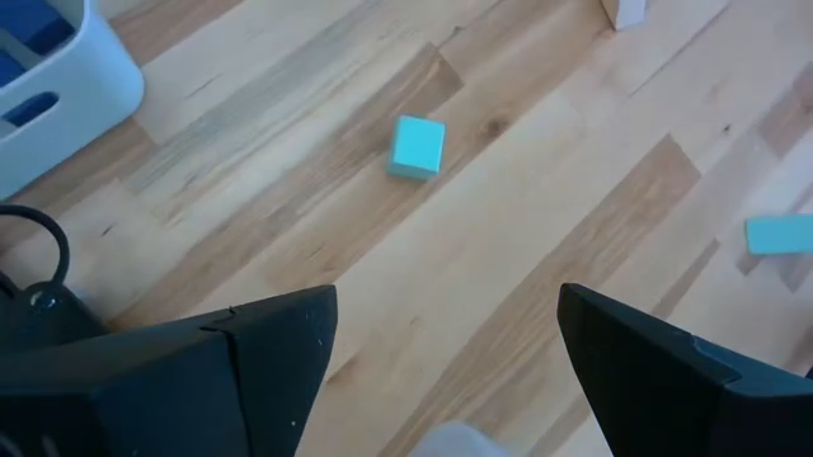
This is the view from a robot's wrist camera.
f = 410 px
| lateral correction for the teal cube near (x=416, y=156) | left by 0.7 centimetres |
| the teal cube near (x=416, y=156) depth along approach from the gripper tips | 15.5 centimetres |
